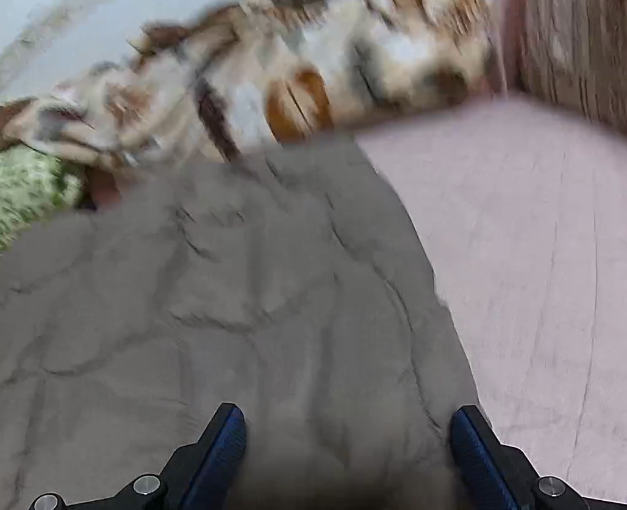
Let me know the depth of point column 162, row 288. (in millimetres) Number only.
186
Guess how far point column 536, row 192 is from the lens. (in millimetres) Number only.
306
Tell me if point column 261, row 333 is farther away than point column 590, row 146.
no
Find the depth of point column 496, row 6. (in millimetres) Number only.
512
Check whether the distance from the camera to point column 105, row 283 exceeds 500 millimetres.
no
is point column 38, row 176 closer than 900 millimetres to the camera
yes
